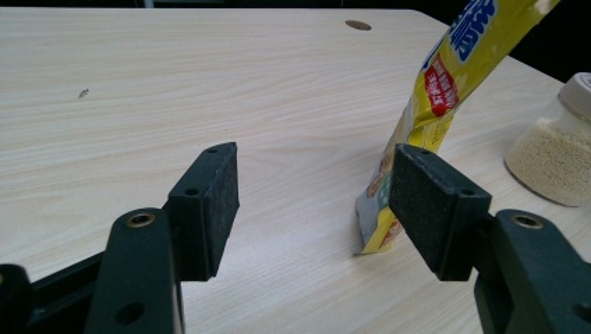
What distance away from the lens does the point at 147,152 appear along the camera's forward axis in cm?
23.6

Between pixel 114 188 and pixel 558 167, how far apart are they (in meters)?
0.355

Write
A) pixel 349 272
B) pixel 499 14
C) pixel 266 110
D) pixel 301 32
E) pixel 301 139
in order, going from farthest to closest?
1. pixel 301 32
2. pixel 266 110
3. pixel 301 139
4. pixel 349 272
5. pixel 499 14

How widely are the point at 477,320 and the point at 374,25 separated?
53.1cm

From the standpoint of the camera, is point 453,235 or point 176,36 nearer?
point 453,235

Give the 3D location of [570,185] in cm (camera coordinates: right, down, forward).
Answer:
(23.7, 1.6, 25.9)

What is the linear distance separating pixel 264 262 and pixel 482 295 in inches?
5.30

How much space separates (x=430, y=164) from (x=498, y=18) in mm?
62

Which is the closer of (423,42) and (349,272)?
(349,272)

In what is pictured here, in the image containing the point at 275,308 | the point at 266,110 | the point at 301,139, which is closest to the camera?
the point at 275,308

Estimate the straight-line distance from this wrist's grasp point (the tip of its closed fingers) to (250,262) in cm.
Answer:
10.0

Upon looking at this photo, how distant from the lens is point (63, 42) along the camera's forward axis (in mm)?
332

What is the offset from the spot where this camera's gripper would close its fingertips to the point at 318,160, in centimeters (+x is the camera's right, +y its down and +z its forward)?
(1.0, -0.8, 15.1)

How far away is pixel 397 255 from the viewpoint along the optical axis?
206 mm

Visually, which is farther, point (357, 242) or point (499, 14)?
point (357, 242)

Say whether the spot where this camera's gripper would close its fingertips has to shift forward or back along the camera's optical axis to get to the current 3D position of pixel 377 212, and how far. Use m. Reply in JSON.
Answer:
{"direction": "forward", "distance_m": 0.068}

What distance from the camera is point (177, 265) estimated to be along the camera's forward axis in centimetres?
6.9

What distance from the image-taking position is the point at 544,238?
65 millimetres

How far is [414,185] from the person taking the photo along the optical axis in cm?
9.4

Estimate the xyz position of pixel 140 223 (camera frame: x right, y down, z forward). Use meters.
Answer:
(-0.036, 0.013, 0.071)

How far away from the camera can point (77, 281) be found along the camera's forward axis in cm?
6.4

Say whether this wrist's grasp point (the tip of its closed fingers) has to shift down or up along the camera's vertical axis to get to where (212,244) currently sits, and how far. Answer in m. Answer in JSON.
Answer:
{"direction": "down", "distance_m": 0.018}

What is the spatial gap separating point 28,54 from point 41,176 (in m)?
0.182

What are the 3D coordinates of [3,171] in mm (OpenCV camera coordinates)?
(-195, 3, 200)

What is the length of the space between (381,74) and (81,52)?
1.178ft

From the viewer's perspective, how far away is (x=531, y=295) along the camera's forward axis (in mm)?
53

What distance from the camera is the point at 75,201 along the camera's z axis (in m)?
0.194
